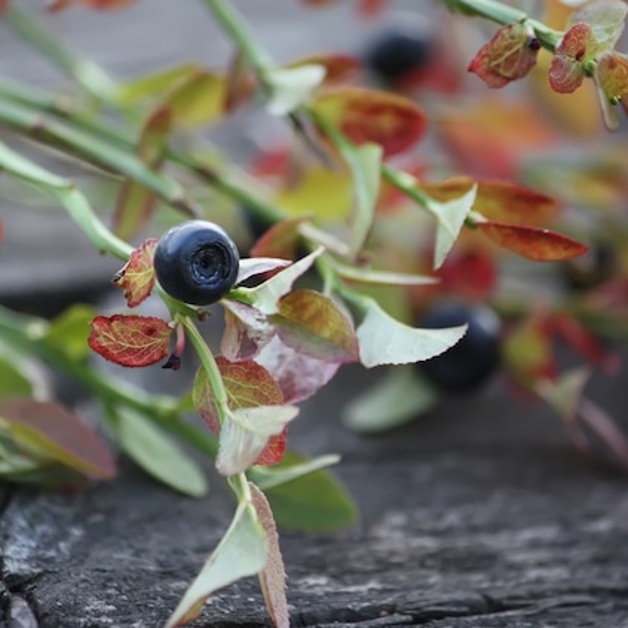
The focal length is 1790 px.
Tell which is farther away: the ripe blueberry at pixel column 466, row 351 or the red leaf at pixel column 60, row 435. ripe blueberry
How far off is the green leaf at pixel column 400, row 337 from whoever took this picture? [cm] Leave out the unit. 14.0
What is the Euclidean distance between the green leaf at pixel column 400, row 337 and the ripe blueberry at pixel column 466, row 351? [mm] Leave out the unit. 51
